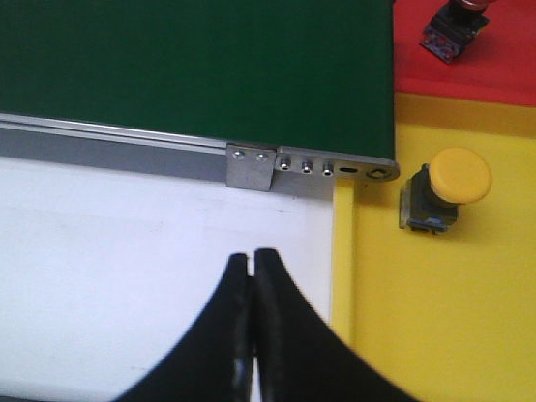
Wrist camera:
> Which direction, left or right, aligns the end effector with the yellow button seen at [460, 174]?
For the yellow button seen at [460, 174], it's right.
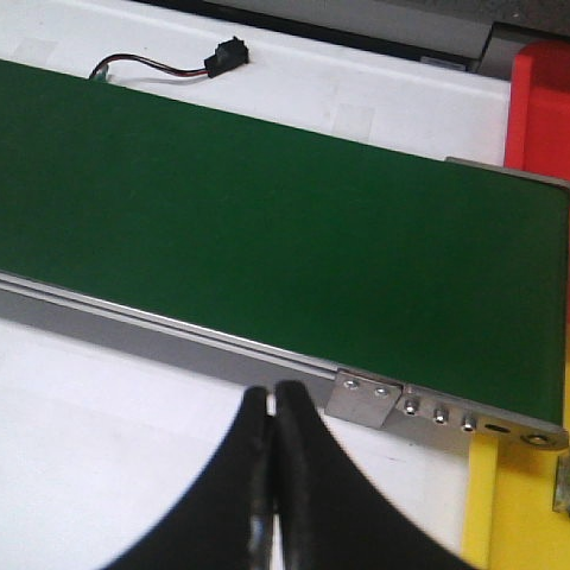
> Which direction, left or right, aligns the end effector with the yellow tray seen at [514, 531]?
For the yellow tray seen at [514, 531], it's right.
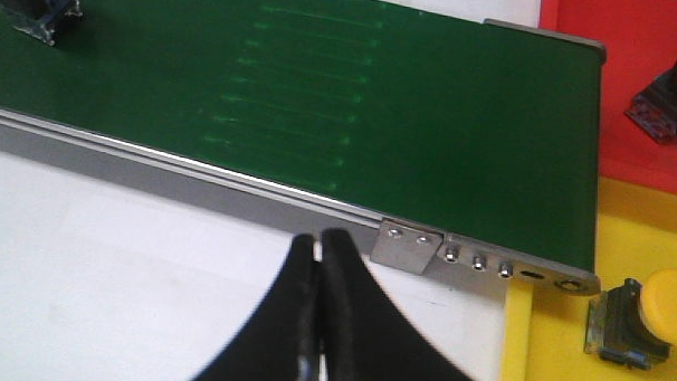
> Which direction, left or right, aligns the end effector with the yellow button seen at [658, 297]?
For the yellow button seen at [658, 297], it's right.
